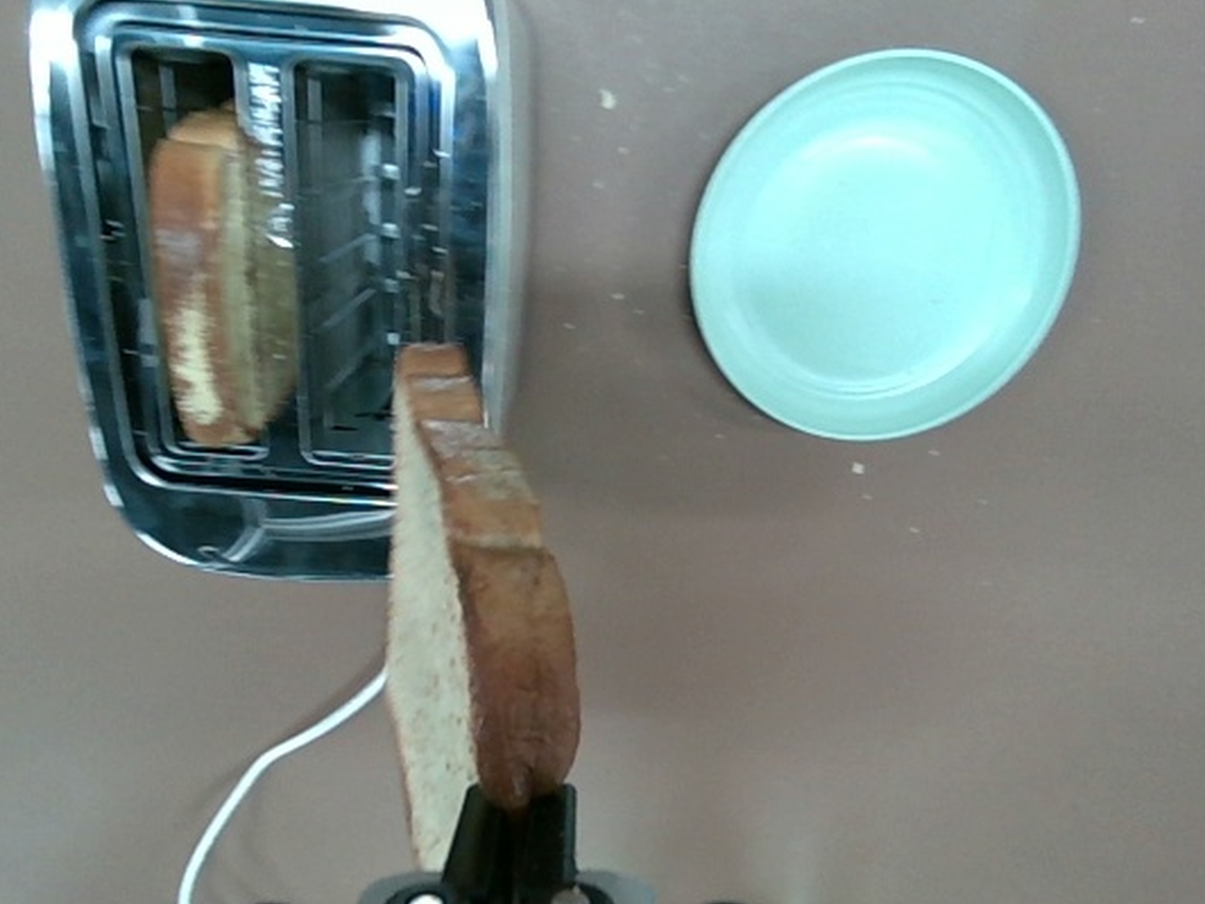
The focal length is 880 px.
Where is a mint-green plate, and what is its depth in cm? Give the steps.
Location: (886, 241)
Opposite edges: (885, 53), (885, 438)
Apparent size = 438 − 53 = 385 px
Actual size ≈ 19.8 cm
Depth = focal length × actual size / apparent size = 880 × 19.8 / 385 = 45.3 cm
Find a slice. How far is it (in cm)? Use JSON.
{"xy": [483, 649], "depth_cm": 14.5}
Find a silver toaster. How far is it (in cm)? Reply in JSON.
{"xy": [356, 62], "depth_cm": 28.0}
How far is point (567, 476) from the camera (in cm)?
53.0
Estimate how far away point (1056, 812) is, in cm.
63.8
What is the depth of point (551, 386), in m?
0.507
